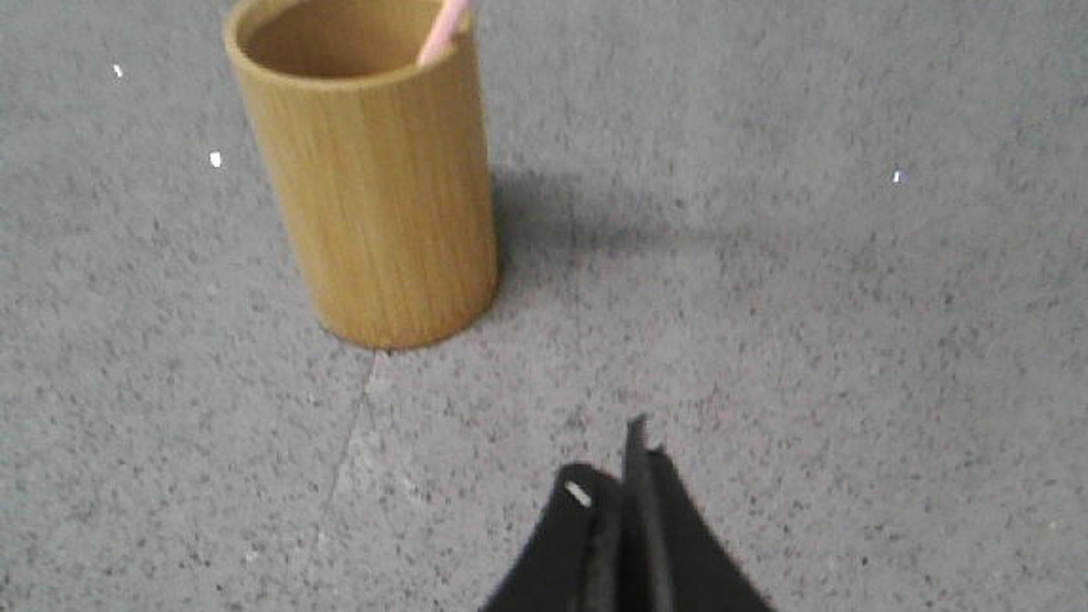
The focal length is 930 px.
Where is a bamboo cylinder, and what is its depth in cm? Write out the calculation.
Position in the image: (368, 135)
Opposite edges: (274, 186), (482, 117)
Apparent span = sqrt((482 - 274)^2 + (186 - 117)^2) = 219 px
Real span ≈ 7.8 cm
Distance from the camera = focal length * real span / apparent span = 930 * 7.8 / 219 = 33.1 cm
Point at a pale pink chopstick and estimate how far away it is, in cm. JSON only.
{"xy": [452, 14], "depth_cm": 30.0}
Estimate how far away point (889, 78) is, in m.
0.514
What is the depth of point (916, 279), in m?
0.408
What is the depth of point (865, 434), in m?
0.353
